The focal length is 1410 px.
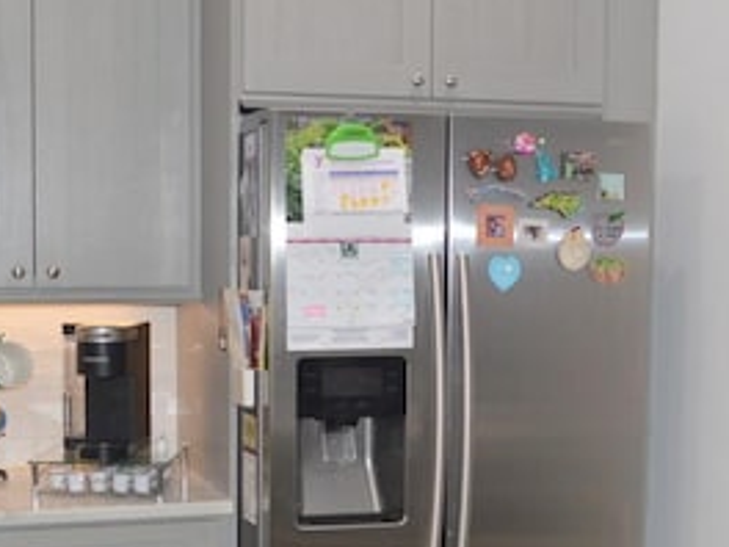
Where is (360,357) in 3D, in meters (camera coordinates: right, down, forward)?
(-0.01, 0.18, 3.08)

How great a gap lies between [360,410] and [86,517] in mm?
661

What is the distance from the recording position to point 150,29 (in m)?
3.47

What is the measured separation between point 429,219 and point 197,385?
0.85 m

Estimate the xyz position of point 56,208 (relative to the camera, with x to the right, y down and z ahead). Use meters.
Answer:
(-0.74, -0.16, 3.41)

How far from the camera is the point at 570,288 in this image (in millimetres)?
3202

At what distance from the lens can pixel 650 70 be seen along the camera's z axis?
3545 millimetres

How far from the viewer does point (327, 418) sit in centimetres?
308

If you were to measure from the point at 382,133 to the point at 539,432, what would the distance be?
0.76 meters

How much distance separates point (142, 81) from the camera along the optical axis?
11.4ft

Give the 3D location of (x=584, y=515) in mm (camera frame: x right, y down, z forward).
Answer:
(507, 558, 3241)

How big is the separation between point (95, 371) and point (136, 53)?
2.56 ft

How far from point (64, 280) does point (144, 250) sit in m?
0.21

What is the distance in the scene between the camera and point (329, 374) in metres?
3.07

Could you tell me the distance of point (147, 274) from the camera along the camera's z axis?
347 centimetres

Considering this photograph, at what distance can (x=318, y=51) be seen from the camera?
328 centimetres

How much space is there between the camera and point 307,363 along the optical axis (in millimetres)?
3055

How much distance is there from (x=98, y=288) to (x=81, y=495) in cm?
51
